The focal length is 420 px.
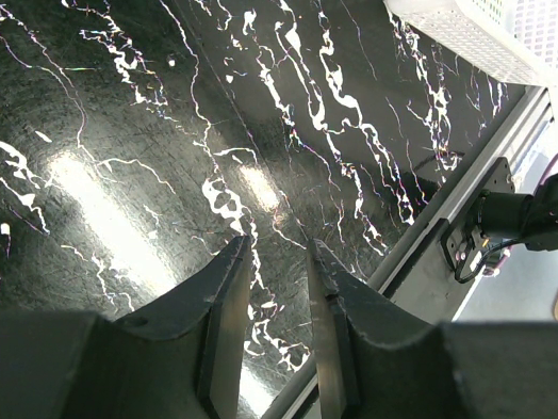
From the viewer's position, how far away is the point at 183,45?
11.98 inches

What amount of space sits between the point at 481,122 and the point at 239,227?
0.42 metres

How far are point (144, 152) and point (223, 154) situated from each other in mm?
64

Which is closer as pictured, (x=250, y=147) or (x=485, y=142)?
(x=250, y=147)

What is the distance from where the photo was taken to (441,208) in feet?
1.75

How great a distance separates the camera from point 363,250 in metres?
0.44

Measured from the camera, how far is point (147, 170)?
0.969ft

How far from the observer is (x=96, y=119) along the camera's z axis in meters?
0.27

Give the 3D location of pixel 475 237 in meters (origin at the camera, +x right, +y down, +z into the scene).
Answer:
(0.265, 0.037, 0.556)

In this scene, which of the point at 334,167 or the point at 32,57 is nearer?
the point at 32,57

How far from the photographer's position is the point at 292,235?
381 mm

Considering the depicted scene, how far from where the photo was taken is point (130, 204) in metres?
0.29

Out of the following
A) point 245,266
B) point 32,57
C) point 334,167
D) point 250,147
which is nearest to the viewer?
point 245,266

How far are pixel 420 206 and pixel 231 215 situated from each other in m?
0.27

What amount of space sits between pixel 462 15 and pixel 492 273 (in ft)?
1.32

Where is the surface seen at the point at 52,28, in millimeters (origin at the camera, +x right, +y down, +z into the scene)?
(-140, -112, 252)

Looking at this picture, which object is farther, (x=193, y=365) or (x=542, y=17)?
(x=542, y=17)

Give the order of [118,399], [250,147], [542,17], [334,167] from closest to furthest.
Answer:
[118,399] < [250,147] < [334,167] < [542,17]

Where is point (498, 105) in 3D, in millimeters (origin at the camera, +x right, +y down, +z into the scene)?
(330, -157, 611)

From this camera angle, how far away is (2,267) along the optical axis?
0.809 ft

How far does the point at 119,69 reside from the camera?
278 millimetres

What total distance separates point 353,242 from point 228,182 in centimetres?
16.1

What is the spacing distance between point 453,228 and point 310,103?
277 millimetres
